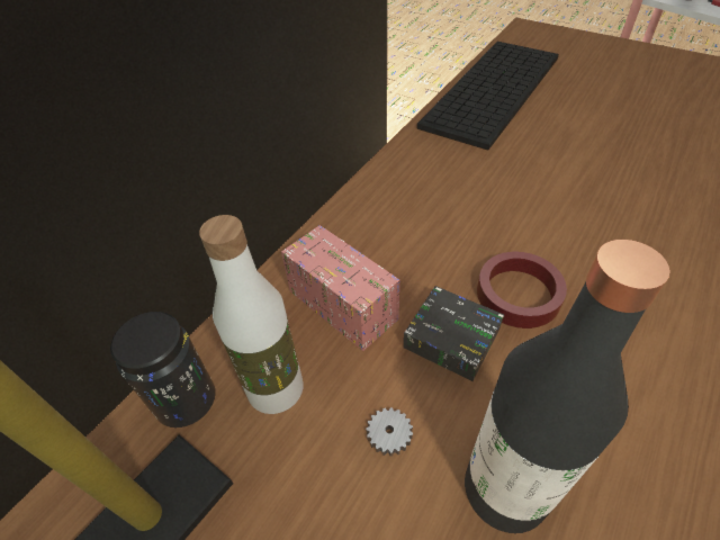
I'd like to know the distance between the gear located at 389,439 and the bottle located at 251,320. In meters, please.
Just about 0.185 m.

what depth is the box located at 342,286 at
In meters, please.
Roughly 0.514 m from the viewpoint.

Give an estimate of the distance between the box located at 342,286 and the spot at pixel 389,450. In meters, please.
Looks like 0.169 m.

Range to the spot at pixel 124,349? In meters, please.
Looks like 0.417 m.

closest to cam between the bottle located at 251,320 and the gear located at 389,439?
The bottle, it seems.

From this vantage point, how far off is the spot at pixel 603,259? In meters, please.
Depth: 0.221 m.

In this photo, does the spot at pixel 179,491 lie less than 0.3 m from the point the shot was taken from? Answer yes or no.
no

